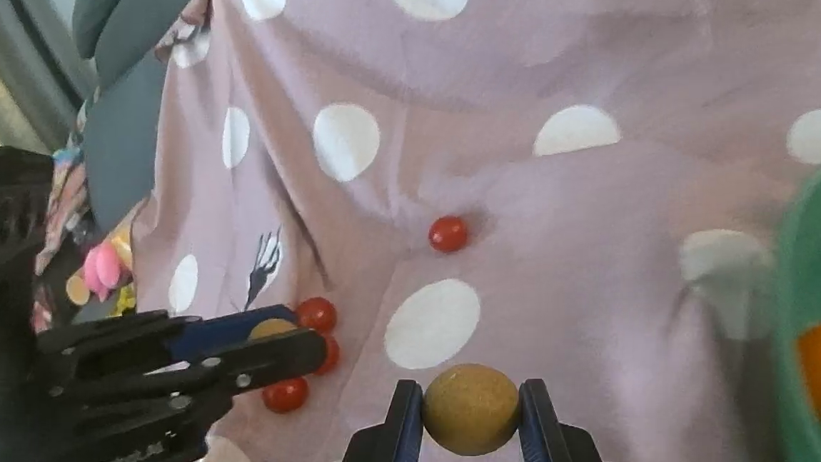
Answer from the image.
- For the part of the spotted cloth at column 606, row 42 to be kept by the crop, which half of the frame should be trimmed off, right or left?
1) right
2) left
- 2
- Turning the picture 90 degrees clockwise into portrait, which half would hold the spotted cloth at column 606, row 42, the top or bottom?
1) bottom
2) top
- 1
